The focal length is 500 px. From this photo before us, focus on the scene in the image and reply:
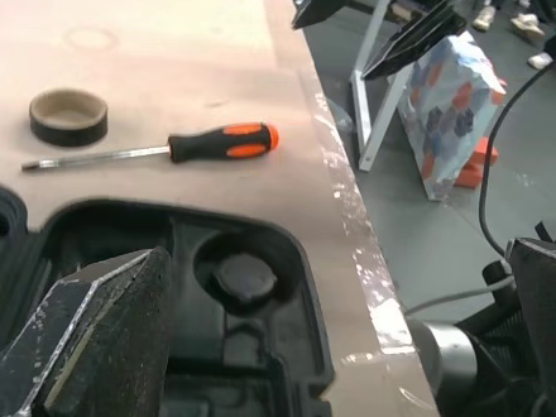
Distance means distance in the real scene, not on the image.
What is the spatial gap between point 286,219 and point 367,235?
5.7 cm

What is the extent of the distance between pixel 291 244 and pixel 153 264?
0.19 metres

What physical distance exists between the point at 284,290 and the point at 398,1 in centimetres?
21.4

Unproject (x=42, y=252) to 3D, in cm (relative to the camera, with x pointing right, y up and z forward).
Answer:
(-11.1, -2.1, 23.7)

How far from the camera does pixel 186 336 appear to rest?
0.23 m

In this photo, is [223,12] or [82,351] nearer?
[82,351]

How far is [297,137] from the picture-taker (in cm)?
41.5

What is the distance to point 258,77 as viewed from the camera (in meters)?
0.48

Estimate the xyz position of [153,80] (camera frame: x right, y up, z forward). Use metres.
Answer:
(-0.104, 0.107, 0.429)

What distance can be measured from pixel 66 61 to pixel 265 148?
0.19 meters

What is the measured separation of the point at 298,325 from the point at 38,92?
270 mm

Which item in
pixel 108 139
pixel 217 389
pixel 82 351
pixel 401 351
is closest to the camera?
pixel 82 351

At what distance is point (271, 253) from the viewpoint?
279 millimetres

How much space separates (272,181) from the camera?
36.4cm

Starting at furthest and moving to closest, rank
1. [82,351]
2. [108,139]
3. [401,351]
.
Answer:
[108,139]
[401,351]
[82,351]

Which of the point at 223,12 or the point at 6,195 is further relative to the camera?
the point at 223,12

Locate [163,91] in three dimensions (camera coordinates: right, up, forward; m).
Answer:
(-0.094, 0.096, 0.421)

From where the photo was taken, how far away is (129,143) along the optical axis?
1.177ft

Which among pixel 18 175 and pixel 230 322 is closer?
pixel 230 322

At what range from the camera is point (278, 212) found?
0.34m

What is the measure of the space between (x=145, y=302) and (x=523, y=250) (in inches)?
2.78

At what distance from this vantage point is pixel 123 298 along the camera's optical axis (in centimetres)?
7.2

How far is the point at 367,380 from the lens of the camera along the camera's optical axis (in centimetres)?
25.4
